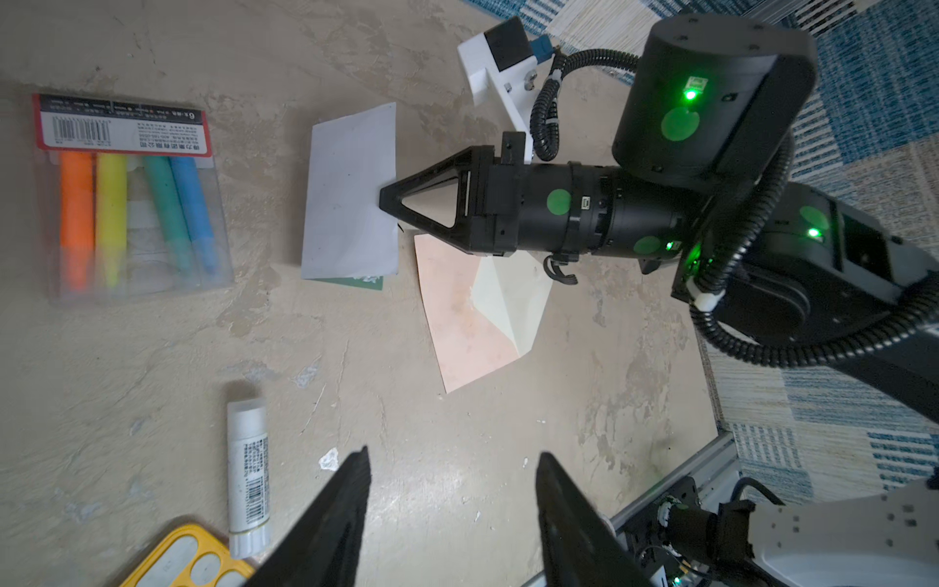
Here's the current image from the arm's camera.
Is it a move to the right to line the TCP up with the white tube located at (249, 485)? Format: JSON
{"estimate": false}
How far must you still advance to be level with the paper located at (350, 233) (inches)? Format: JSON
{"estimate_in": 7.3}
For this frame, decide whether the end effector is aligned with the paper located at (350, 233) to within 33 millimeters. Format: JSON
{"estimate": false}
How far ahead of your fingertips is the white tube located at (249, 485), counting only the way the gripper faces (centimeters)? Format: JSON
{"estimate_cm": 8.5}
